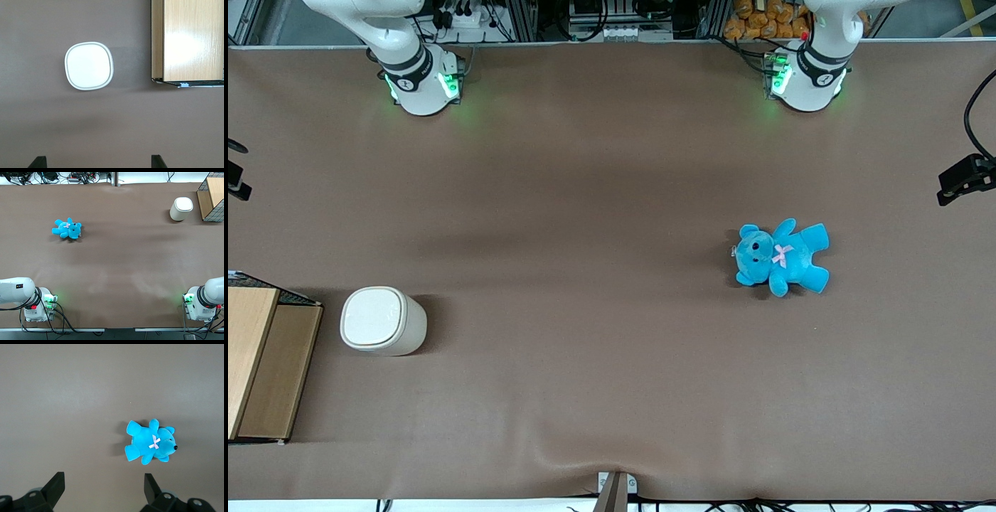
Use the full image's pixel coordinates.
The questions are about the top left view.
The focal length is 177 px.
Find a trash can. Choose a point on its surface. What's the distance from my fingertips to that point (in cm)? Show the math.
Where the fingertips would meet: pixel (100, 153), depth ≈ 15.5 cm
Trash can: pixel (89, 66), depth ≈ 48.3 cm
Ahead = object depth − fingertip depth = 48.3 − 15.5 = 32.8 cm
Right of the fingertips ≈ -5.1 cm
Down from the fingertips ≈ -12.6 cm
Total distance = √(ahead² + right² + down²) = √(32.8² + (-5.1)² + (-12.6)²) = 35.5 cm
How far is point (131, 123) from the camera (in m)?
0.641
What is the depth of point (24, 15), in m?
0.600
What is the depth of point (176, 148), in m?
0.651
